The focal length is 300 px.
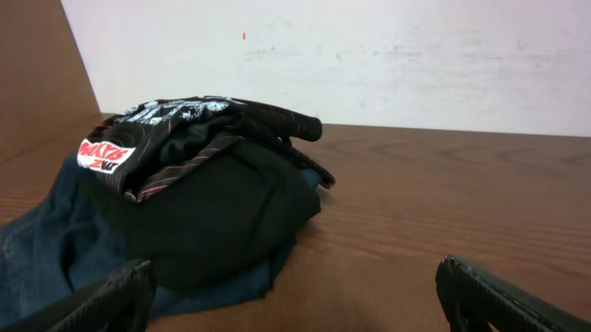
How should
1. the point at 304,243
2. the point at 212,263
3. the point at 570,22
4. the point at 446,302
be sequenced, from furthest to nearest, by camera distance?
the point at 570,22 → the point at 304,243 → the point at 212,263 → the point at 446,302

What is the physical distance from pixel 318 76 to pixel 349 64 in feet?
0.206

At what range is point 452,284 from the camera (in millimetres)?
87

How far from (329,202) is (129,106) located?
533mm

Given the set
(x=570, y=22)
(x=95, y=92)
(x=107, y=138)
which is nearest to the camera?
(x=107, y=138)

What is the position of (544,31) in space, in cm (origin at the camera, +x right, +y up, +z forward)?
(41.1, 22.5, 49.4)

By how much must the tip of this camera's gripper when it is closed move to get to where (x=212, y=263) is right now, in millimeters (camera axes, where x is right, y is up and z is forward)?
(-63, -39, 130)

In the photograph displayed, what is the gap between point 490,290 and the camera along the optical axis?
7.2 cm

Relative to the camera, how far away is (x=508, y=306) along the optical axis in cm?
6.6

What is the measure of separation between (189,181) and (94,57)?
1.879ft

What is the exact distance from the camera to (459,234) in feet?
1.138

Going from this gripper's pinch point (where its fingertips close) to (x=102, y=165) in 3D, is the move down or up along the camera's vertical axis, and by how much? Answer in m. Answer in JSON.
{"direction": "up", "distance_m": 0.035}

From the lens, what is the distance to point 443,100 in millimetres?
570

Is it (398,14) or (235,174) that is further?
(398,14)

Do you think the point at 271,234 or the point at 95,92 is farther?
the point at 95,92

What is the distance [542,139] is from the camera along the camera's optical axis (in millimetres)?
556

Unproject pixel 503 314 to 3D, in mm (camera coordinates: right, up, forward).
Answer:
(46, -33, 67)

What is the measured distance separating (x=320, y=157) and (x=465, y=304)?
42.5 cm

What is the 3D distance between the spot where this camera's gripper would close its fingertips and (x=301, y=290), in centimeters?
20.7

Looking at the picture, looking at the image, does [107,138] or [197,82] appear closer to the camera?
[107,138]

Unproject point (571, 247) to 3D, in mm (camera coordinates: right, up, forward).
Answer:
(302, -90, 328)

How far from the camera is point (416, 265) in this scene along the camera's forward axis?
12.16 inches

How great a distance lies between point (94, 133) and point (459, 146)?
0.544 meters

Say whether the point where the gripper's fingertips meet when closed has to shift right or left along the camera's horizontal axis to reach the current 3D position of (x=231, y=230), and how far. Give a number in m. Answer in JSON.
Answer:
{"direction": "left", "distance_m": 0.049}

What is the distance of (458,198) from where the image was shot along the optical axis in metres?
0.403

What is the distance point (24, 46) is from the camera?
0.516 metres

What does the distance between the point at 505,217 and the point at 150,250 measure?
39.8 cm
